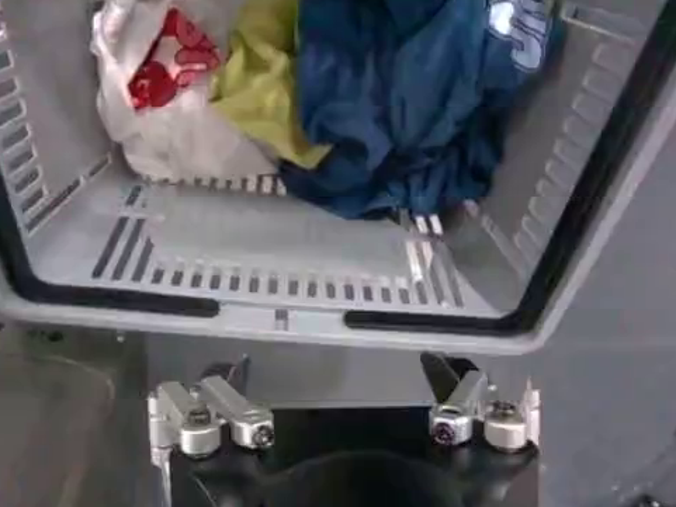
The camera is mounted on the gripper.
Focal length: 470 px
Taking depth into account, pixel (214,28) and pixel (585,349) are 28.4 inches apart.
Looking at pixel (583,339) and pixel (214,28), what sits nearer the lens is pixel (214,28).
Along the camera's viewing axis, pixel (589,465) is 36.4 inches out.
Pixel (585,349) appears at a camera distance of 30.2 inches.
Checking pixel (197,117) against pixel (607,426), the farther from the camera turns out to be pixel (607,426).
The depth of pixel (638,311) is 29.0 inches.
